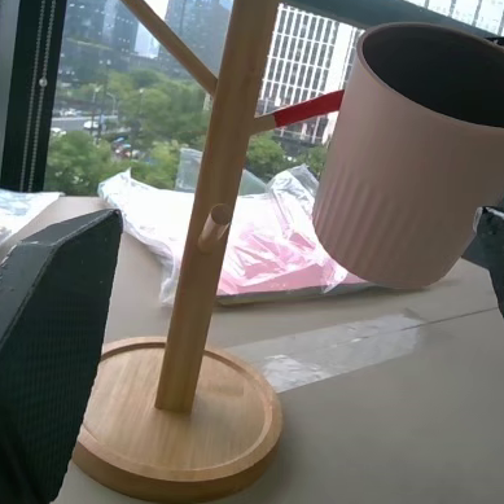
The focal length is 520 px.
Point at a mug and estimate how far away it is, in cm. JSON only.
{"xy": [397, 185], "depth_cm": 21.0}
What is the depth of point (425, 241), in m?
0.224
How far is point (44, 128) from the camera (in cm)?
78.9
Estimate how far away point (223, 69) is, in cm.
22.9
